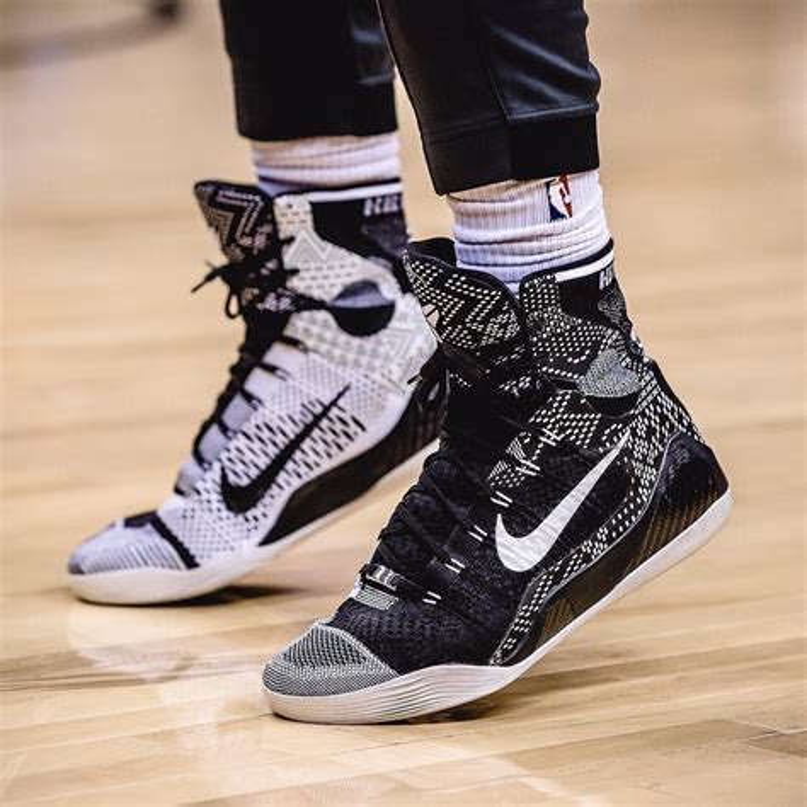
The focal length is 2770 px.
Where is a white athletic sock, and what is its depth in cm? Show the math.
Position in the image: (528, 225)
Opposite edges: (455, 237), (603, 211)
Size in pixels = sqrt((603 - 455)**2 + (237 - 211)**2) = 150 px
Real size ~ 9.3 cm
Depth = focal length * real size / size in pixels = 2770 * 9.3 / 150 = 171.7 cm
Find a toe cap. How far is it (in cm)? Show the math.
Position in the image: (324, 664)
Opposite edges: (264, 669), (394, 669)
Size in pixels = 394 - 264 = 130 px
Real size ~ 7.9 cm
Depth = focal length * real size / size in pixels = 2770 * 7.9 / 130 = 168.3 cm
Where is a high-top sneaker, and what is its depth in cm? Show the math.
Position in the image: (513, 501)
Opposite edges: (373, 719), (625, 310)
Size in pixels = sqrt((625 - 373)**2 + (719 - 310)**2) = 480 px
Real size ~ 29.7 cm
Depth = focal length * real size / size in pixels = 2770 * 29.7 / 480 = 171.4 cm
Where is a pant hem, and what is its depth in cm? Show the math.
Position in the image: (513, 152)
Opposite edges: (429, 165), (596, 138)
Size in pixels = sqrt((596 - 429)**2 + (165 - 138)**2) = 169 px
Real size ~ 10.2 cm
Depth = focal length * real size / size in pixels = 2770 * 10.2 / 169 = 167.2 cm
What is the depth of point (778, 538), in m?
2.071
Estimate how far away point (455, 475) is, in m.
1.728
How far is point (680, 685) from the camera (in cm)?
175.3
